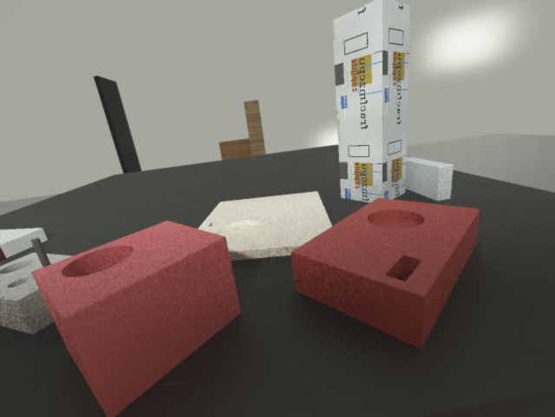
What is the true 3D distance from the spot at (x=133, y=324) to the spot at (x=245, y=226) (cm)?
approx. 17.2 centimeters

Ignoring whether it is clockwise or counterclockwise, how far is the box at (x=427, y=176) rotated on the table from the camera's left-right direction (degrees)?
approx. 83°

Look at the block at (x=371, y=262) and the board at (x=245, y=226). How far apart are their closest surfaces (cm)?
approx. 0.5 centimeters

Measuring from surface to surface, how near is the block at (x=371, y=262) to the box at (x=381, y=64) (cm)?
approx. 5.9 centimeters

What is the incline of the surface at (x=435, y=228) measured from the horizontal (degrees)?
approx. 0°

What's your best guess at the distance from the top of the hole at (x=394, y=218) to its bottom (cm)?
approx. 0.7 centimeters

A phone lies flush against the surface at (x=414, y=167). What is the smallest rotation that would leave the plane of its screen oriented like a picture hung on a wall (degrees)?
approx. 1°

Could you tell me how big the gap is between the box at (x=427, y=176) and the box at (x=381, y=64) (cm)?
approx. 1.0 centimeters

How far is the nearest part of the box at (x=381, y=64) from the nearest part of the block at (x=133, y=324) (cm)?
approx. 20.5 centimeters

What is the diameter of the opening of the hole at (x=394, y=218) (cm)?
approx. 3.6 centimeters

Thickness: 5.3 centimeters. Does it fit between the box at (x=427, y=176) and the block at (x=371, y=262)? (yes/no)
yes

